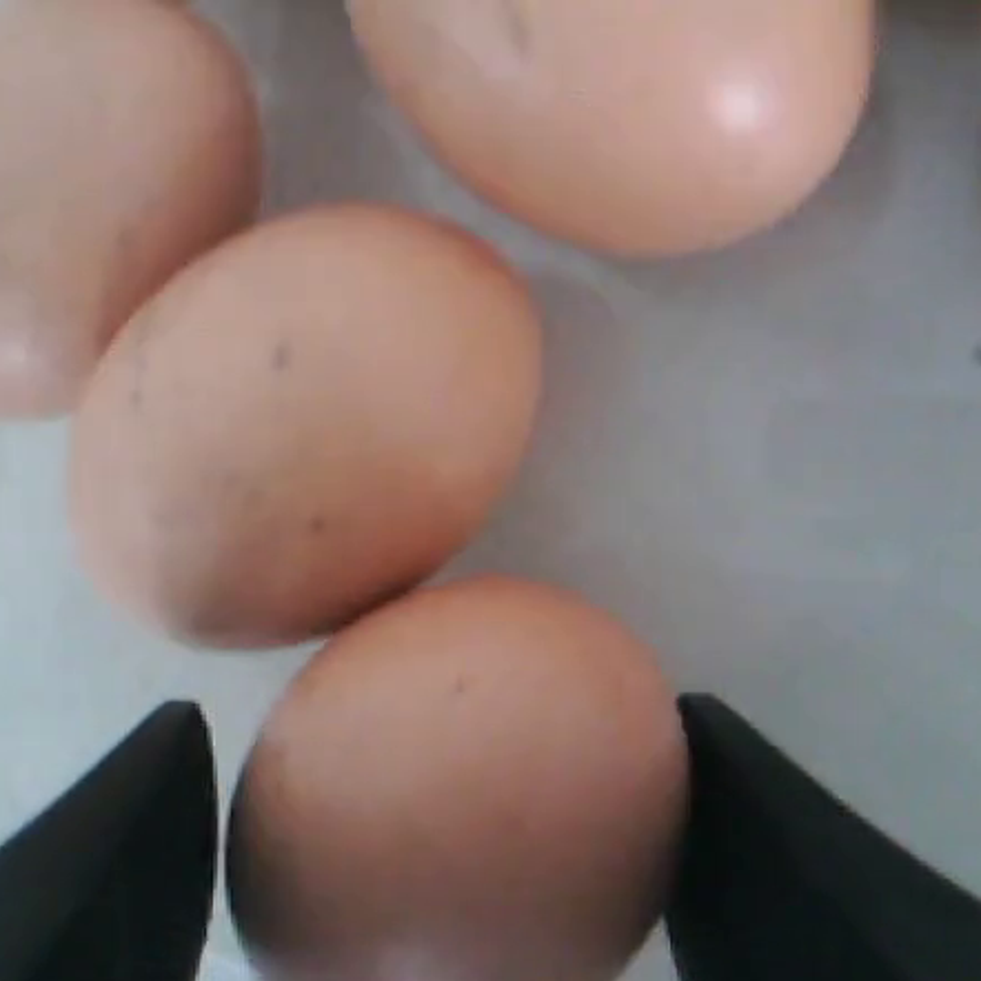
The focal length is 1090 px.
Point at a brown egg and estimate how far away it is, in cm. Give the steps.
Pixel: (460, 800)
Opposite edges: (274, 714), (647, 934)
Size in the image = √((647 − 274)² + (934 − 714)²) = 433 px
True size ≈ 3.9 cm
Distance from the camera = focal length × true size / size in the image = 1090 × 3.9 / 433 = 9.8 cm
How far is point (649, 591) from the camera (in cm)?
13.5
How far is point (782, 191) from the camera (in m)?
0.097
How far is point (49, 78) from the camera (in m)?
0.116
